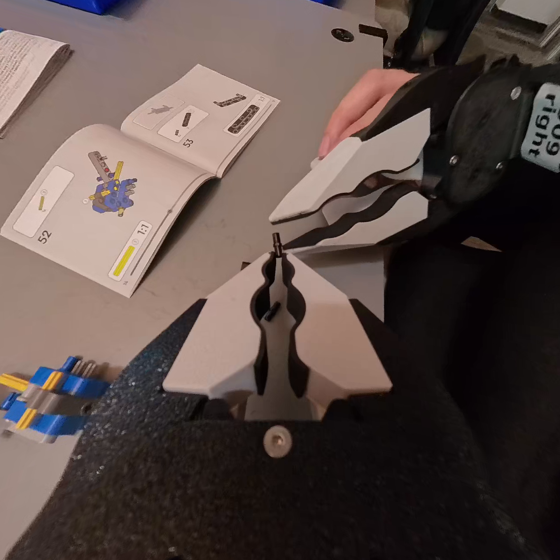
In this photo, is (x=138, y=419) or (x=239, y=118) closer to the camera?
(x=138, y=419)

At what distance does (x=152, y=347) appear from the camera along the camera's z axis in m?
0.076

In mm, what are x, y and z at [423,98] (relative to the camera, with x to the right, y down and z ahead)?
(74, -94, 122)

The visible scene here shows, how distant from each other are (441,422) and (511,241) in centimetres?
31.9

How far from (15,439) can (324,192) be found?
21.6 centimetres

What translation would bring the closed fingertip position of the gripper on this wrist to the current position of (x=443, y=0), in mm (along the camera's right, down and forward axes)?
(475, -799, 530)

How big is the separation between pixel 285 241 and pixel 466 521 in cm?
18.0

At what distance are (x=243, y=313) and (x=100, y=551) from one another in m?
0.062

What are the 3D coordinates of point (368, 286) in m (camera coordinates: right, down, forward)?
(0.074, 0.006, 0.197)

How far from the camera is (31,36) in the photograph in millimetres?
233

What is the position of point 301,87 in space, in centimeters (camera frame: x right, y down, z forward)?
(2.6, -23.3, 28.5)

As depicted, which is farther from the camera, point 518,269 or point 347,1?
point 347,1

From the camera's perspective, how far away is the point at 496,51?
214.6 centimetres

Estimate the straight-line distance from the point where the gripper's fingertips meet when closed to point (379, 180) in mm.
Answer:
103

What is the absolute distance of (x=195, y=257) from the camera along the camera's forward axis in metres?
0.184

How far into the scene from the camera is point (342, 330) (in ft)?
0.271

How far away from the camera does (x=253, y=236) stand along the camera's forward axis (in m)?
0.199

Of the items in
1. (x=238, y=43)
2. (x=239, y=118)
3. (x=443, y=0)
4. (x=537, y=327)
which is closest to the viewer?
(x=537, y=327)

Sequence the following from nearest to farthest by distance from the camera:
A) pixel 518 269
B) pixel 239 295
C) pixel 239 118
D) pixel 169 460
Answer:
1. pixel 169 460
2. pixel 239 295
3. pixel 518 269
4. pixel 239 118

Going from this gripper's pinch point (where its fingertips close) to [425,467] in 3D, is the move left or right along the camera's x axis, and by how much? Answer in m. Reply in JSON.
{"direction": "right", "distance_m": 0.029}

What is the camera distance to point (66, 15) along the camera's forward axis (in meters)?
0.267

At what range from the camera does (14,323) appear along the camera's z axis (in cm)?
14.8

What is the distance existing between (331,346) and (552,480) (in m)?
0.155

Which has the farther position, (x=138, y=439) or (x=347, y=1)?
(x=347, y=1)

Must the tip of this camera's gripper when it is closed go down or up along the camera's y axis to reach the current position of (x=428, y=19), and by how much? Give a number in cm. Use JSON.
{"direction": "up", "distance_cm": 79.9}

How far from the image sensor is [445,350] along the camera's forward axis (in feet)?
0.613

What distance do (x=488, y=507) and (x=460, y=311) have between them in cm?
19.3
